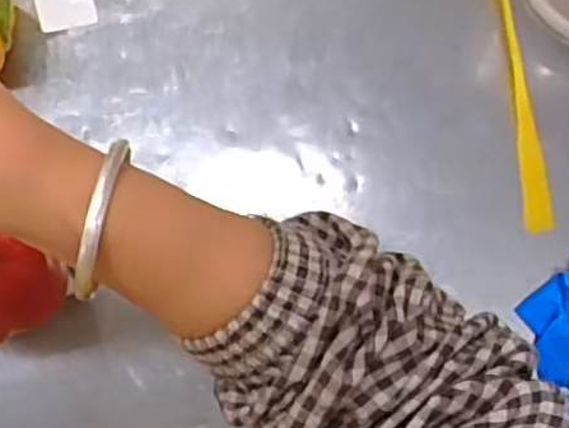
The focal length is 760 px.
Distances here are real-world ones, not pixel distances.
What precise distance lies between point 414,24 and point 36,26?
270 millimetres

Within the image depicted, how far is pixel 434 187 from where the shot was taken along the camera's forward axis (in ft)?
1.787

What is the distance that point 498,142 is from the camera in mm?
546

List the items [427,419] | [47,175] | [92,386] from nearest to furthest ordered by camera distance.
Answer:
[47,175], [427,419], [92,386]

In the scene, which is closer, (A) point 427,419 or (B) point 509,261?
(A) point 427,419

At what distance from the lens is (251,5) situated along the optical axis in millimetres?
561

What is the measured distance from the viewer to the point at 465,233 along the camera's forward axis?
54.5cm

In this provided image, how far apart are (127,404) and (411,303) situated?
292mm

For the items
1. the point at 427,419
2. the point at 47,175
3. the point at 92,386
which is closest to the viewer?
the point at 47,175

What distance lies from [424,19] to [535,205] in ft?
0.511

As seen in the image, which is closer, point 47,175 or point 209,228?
point 47,175

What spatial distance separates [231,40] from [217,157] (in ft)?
0.289

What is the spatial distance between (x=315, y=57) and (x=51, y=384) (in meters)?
0.296

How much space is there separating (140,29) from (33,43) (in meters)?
0.076

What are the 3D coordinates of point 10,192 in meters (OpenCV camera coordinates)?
(-0.094, -0.007, 0.260)

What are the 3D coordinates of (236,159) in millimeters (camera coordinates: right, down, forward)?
(-34, -38, 538)

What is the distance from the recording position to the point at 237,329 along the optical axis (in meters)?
0.294

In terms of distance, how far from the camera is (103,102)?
1.786ft

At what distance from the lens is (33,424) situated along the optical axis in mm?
514

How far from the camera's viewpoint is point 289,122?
54.8cm

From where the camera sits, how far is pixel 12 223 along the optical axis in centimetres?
26.4

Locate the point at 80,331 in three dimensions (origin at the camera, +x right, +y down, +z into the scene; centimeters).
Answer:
(-14.0, 8.1, 51.9)

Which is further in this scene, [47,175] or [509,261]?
[509,261]
